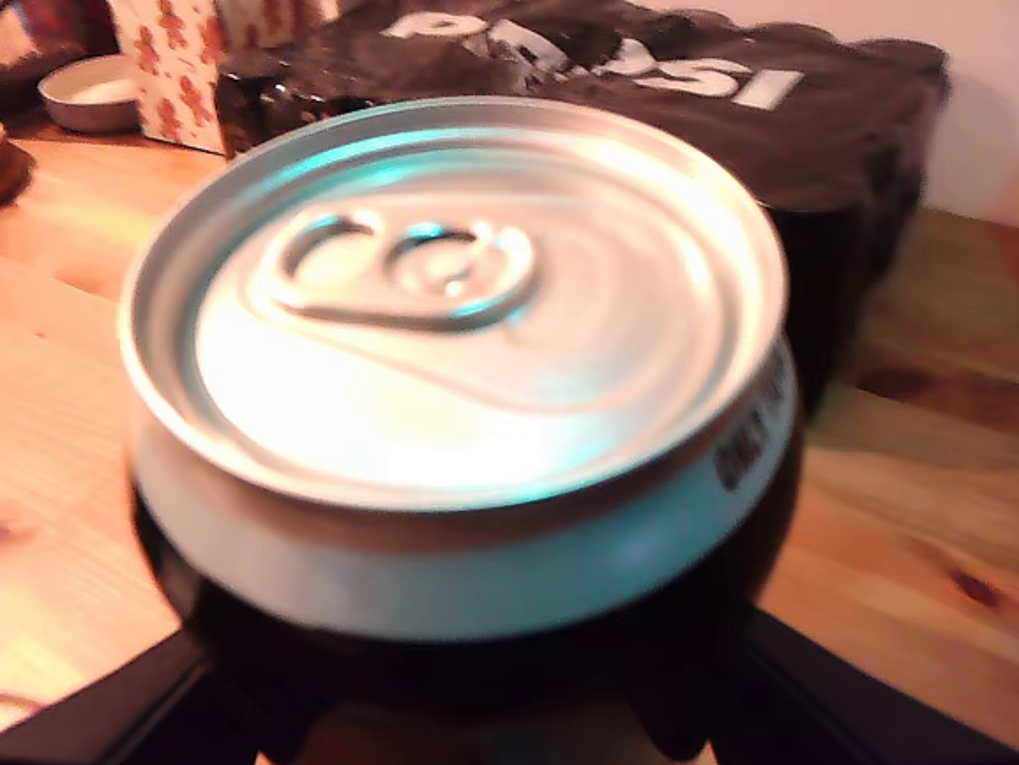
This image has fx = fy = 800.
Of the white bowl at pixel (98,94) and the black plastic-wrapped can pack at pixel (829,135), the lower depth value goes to the black plastic-wrapped can pack.
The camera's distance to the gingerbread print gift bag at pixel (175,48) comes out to 24 inches.
